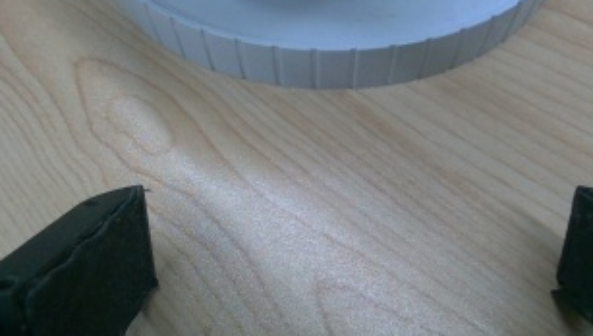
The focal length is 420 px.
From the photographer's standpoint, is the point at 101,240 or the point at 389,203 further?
the point at 389,203

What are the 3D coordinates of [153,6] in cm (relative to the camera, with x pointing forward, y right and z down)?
(11.7, -3.9, -4.4)

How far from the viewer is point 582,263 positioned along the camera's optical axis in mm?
74

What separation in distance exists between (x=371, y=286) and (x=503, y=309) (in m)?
0.029

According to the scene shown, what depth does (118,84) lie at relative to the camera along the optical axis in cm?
12.4

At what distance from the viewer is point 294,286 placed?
94mm

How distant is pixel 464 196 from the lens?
0.102 metres

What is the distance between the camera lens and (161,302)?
9.4 cm

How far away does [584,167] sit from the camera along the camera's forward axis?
0.340ft

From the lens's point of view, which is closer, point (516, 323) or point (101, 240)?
point (101, 240)

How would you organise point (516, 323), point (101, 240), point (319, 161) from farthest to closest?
point (319, 161) → point (516, 323) → point (101, 240)

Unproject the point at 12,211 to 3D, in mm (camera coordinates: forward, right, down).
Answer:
(107, -70, 11)

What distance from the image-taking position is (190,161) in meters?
0.111

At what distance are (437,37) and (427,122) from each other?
0.022 metres

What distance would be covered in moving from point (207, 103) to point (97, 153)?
1.24 inches

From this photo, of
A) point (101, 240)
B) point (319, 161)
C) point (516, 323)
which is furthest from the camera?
point (319, 161)

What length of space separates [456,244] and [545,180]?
0.030 m

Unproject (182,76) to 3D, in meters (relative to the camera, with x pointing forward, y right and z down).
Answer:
(0.124, -0.033, -0.027)

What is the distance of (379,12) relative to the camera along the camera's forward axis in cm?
11.4

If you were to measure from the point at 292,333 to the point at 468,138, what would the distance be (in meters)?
0.067

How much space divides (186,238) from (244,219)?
14 millimetres

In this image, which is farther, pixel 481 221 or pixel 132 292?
pixel 481 221

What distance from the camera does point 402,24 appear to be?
0.364ft
